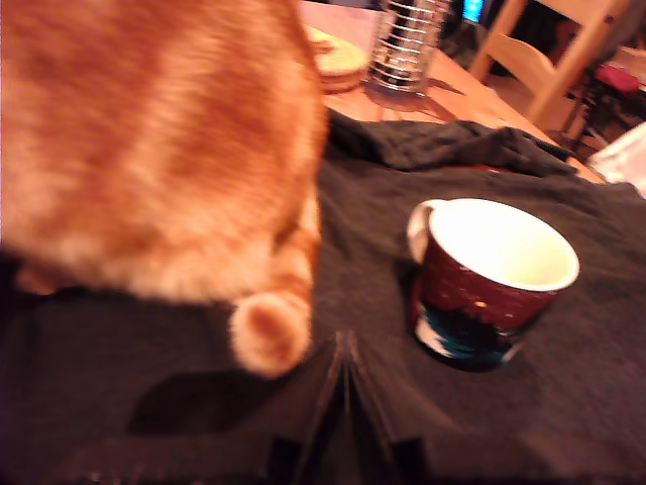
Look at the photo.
Question: Can you see whether the spot at x=373, y=14 or the spot at x=73, y=427 is farther from the camera?
Answer: spot at x=373, y=14

Question: what's the real distance the spot at x=443, y=323 to the cup seen at x=492, y=277
Measure in millimetres.
Answer: 47

Question: Determine the distance from the spot at x=494, y=236 to the spot at x=373, y=14. Measure in millimetres.
Answer: 877

Question: dist the spot at x=384, y=384 to the spot at x=616, y=186 (millimetres)?
Answer: 509

Question: How far back from the spot at x=384, y=384 is the spot at x=494, y=236 along the optical axis (millimetres)?
Answer: 201

